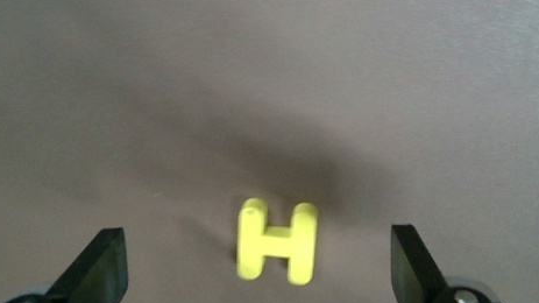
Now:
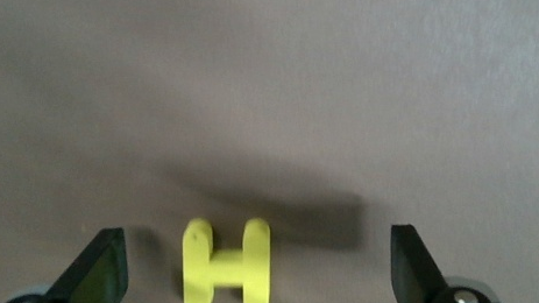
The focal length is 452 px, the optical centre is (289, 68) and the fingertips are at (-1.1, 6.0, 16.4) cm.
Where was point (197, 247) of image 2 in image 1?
[252, 221]
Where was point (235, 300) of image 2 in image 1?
[284, 268]
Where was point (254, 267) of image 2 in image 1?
[300, 243]
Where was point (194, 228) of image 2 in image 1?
[251, 205]
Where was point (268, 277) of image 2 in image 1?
[312, 252]
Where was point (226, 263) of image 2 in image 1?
[276, 237]
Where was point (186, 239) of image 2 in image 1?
[243, 213]
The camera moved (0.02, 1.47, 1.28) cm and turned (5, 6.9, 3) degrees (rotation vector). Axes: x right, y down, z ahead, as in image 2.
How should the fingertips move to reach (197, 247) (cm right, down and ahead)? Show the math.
Same point in image 1: (252, 221)
Lens distortion: small
Corrected for the turn = (252, 221) rotated by (-5, -6.9, -3) degrees = (204, 273)
Shift in y = 273 - 247 = 26 px
Pixels from centre = 273 - 68 = 205 px
Depth = (focal length × move down - pixels from centre × move ahead) / shift = (452 × 1.47 - 205 × 1.28) / 26 = (664.44 - 262.4) / 26 = 402.04 / 26 = 15.5 cm
Right of the camera = (x - centre x) × depth / focal length = (197 - 289) × 15.5 / 452 = -3.2 cm
Down from the camera = (y - centre y) × depth / focal length = (247 - 68) × 15.5 / 452 = 6.1 cm
Offset = (right, down, depth) - fingertips = (-3.2, 6.1, 15.5) - (-1.1, 6.0, 16.4) = (-2.1, 0.1, -0.9) cm
Between the fingers? maybe
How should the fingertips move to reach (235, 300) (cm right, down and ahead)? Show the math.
Same point in image 1: (284, 268)
Lens distortion: small
Corrected for the turn = (284, 268) rotated by (-5, -6.9, -3) degrees = (240, 320)
Shift in y = 320 - 300 = 20 px
Pixels from centre = 320 - 68 = 252 px
Depth = (focal length × move down - pixels from centre × move ahead) / shift = (452 × 1.47 - 252 × 1.28) / 20 = (664.44 - 322.56) / 20 = 341.88 / 20 = 17.1 cm
Right of the camera = (x - centre x) × depth / focal length = (235 - 289) × 17.1 / 452 = -2.0 cm
Down from the camera = (y - centre y) × depth / focal length = (300 - 68) × 17.1 / 452 = 8.8 cm
Offset = (right, down, depth) - fingertips = (-2.0, 8.8, 17.1) - (-1.1, 6.0, 16.4) = (-0.9, 2.8, 0.7) cm
Between the fingers? no
